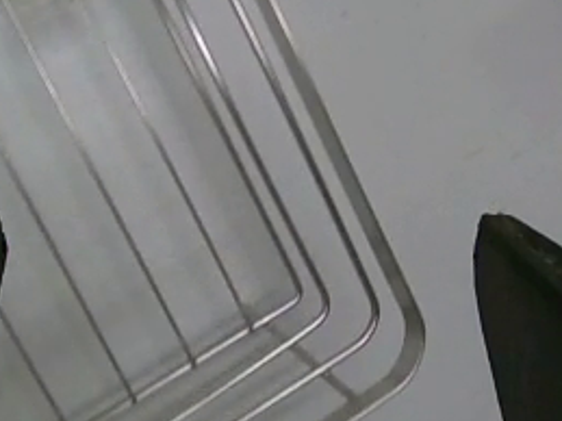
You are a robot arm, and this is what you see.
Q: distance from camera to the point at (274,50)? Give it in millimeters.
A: 407mm
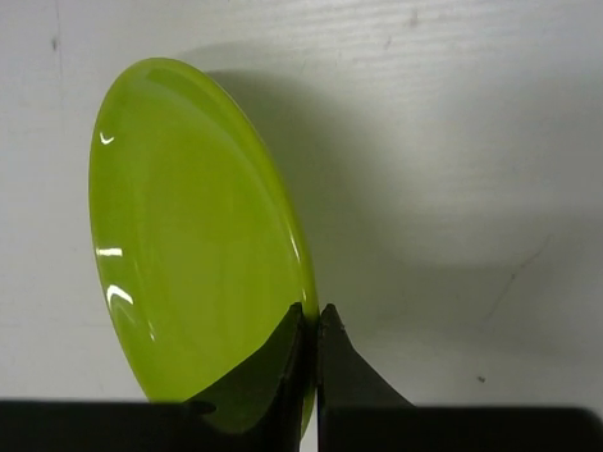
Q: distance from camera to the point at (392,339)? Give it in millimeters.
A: 202mm
